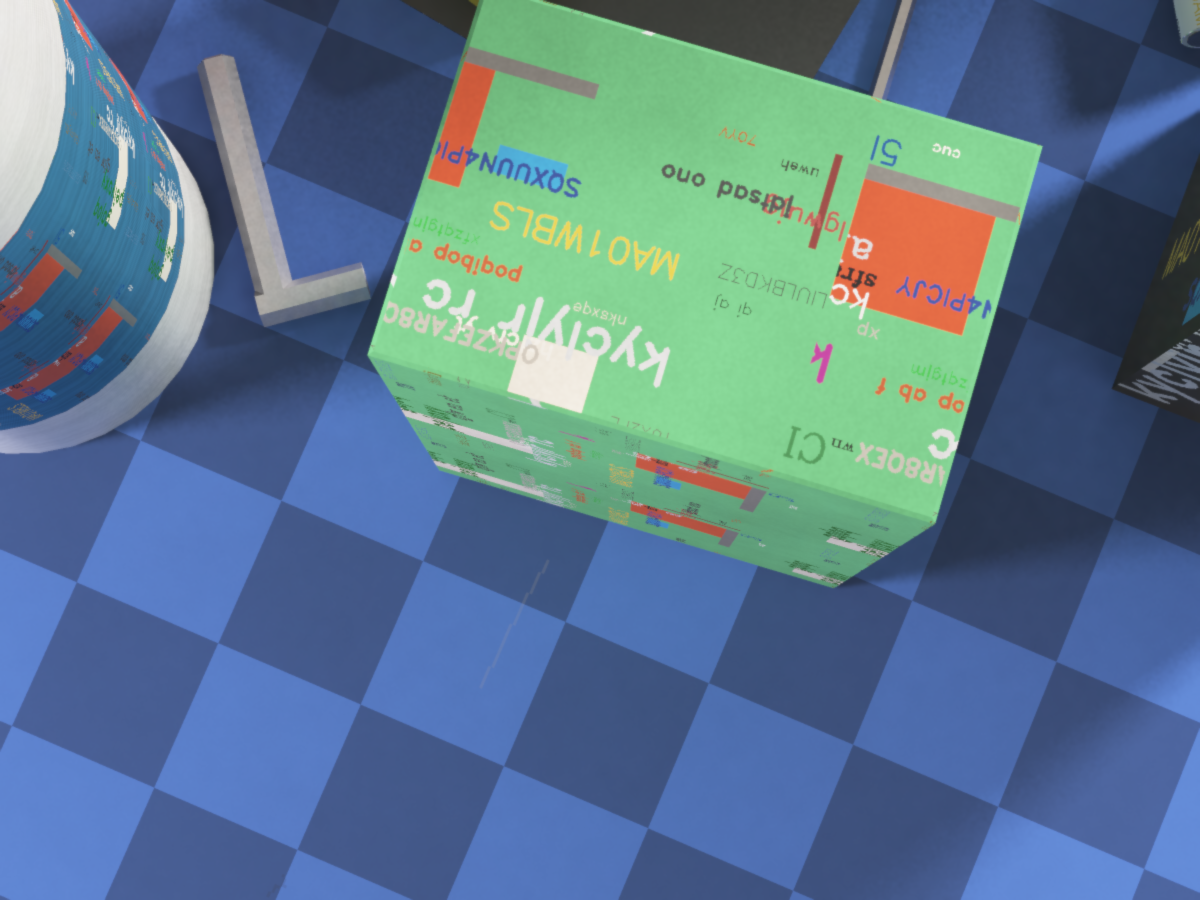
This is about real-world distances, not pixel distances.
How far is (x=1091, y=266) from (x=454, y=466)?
0.509ft

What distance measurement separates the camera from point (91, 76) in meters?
0.43

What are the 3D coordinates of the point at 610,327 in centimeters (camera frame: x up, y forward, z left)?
(1.9, 38.3, -0.2)

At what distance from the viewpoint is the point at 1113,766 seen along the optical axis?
54.4 centimetres

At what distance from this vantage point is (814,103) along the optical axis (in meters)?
0.39

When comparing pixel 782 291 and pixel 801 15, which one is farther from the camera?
pixel 801 15

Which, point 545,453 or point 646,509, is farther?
point 646,509

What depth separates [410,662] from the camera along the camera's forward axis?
54.7cm

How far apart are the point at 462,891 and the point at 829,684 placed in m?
0.10

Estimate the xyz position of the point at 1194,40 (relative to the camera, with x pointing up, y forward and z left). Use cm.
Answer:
(9.4, 55.3, -13.6)

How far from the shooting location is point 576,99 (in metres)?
0.39

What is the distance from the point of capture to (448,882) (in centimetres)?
54.1

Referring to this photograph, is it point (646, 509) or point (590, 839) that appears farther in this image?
point (590, 839)

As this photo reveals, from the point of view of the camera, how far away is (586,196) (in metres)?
0.39

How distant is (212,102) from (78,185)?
138 mm

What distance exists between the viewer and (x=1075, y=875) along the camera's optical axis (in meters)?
0.54

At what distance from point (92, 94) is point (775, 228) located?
12.7cm

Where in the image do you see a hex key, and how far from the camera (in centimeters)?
(259, 210), 55.1 centimeters
